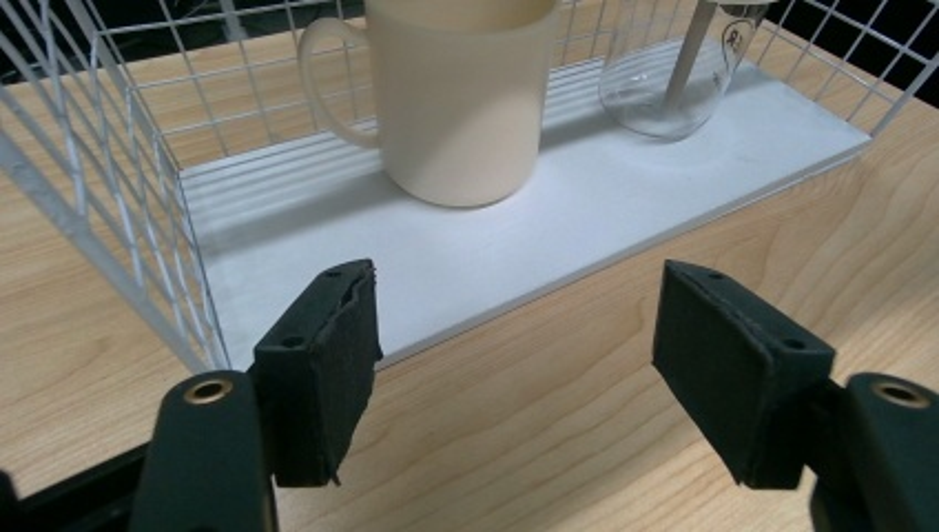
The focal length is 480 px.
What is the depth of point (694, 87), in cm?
25.8
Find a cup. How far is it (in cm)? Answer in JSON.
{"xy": [683, 38], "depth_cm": 24.0}
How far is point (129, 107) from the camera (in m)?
0.210
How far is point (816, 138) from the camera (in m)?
0.301
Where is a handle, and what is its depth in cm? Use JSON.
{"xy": [326, 27], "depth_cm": 20.0}
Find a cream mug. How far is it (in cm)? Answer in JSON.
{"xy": [461, 49], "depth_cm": 18.1}
